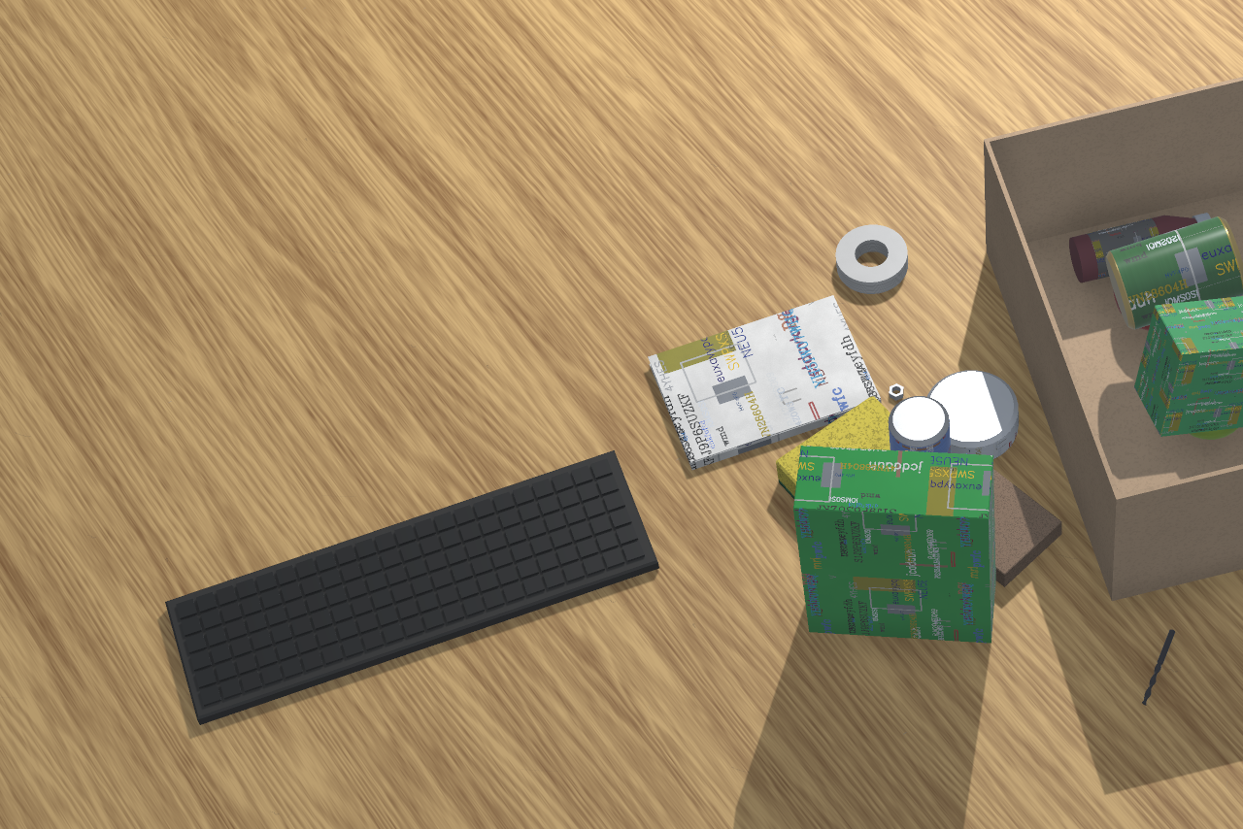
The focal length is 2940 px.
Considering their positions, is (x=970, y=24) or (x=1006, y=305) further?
(x=970, y=24)

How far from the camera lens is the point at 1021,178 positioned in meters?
2.723

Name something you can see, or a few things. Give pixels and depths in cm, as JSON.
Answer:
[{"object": "keyboard", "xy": [409, 586], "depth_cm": 265.9}]

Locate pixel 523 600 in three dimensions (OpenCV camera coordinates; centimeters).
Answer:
(-8.8, 16.7, 264.1)

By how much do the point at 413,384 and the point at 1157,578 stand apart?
0.726 m

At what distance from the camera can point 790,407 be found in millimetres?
2723

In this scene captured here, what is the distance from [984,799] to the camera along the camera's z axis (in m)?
2.496

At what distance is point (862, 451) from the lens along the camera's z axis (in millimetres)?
2453

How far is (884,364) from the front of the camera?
2753mm

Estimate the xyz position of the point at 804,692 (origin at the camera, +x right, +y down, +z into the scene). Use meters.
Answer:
(0.160, 0.243, 2.572)

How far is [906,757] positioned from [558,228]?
0.671 metres

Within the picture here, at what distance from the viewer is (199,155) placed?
2.990 m

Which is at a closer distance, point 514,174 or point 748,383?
point 748,383

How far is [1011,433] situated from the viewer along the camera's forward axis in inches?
104.96

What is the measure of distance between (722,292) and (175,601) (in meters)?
0.596

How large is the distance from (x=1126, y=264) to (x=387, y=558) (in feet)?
2.346

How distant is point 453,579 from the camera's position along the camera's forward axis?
2661mm

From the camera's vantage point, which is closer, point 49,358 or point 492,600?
point 492,600
